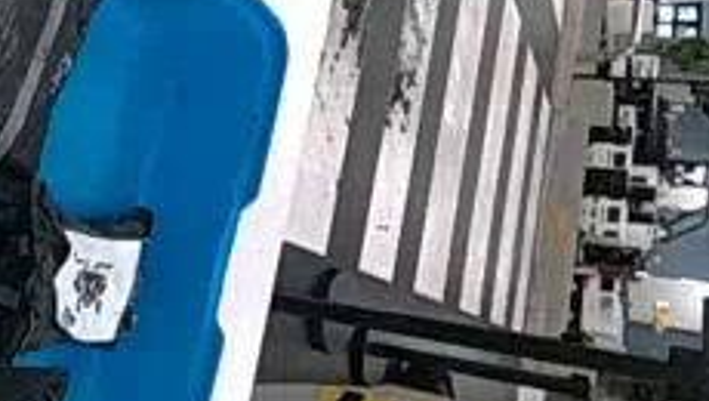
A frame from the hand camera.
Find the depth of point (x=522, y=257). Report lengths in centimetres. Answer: 606.1 cm
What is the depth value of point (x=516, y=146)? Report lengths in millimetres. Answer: 5327 mm
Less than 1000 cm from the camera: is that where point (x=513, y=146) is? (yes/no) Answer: Yes
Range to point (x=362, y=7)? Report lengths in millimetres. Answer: 2531 mm
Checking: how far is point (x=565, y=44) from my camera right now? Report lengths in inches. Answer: 264.5 in
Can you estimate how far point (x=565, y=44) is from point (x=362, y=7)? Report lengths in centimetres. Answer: 473.3 cm
